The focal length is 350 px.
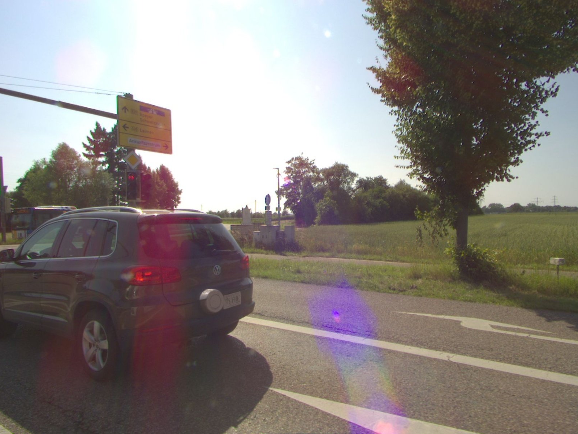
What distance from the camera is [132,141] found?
50.7 ft

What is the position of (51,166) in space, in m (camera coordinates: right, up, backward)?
(-28.59, 5.86, -44.38)

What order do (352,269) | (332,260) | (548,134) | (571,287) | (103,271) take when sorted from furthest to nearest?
(332,260)
(352,269)
(548,134)
(571,287)
(103,271)

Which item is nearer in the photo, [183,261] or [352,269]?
[183,261]

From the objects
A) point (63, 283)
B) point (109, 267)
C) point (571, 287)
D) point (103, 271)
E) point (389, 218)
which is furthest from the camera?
point (389, 218)

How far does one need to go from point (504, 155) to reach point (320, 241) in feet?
36.7

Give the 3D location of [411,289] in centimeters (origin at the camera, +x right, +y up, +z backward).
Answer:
(283, -161, -799)

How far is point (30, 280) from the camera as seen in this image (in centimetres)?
428

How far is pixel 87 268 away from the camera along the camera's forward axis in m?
3.71

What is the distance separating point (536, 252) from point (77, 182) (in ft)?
165

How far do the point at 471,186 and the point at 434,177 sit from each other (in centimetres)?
89

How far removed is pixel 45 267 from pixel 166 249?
1.59 meters

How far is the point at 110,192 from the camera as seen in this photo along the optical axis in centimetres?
5180

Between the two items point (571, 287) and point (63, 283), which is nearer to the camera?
point (63, 283)

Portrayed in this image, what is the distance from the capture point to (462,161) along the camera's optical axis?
26.9ft

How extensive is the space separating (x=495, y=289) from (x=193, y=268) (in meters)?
7.27

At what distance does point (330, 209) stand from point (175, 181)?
46.7 meters

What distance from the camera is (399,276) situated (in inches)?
378

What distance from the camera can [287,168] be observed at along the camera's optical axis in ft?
233

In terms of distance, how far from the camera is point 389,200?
56331 mm

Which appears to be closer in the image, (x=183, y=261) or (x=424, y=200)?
(x=183, y=261)

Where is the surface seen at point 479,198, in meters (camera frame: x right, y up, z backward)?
(4.74, 0.45, -8.61)

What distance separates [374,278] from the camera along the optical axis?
32.3 feet
